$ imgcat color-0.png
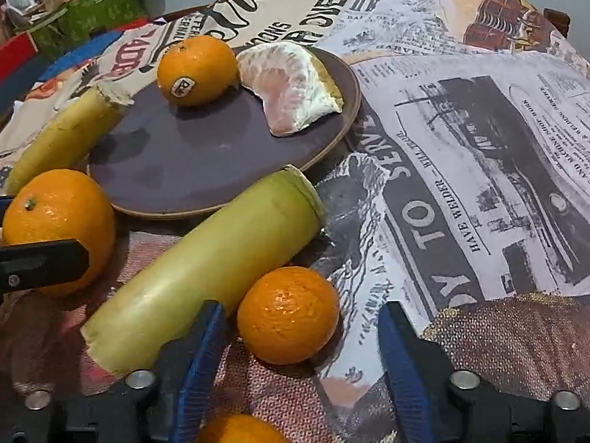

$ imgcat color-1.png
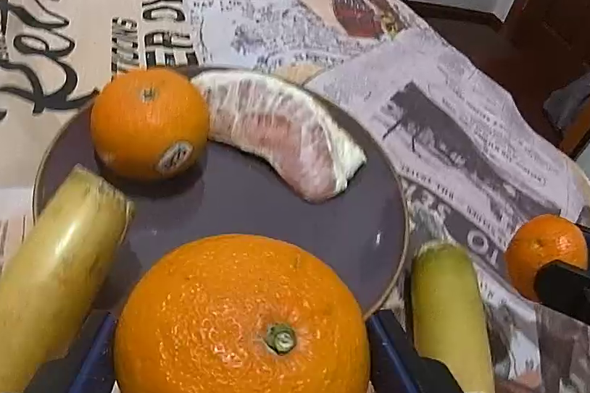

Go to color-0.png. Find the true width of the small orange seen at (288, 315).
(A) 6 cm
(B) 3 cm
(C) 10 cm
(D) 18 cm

(B)

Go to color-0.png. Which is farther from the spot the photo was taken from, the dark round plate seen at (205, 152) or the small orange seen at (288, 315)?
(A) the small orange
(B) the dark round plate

(B)

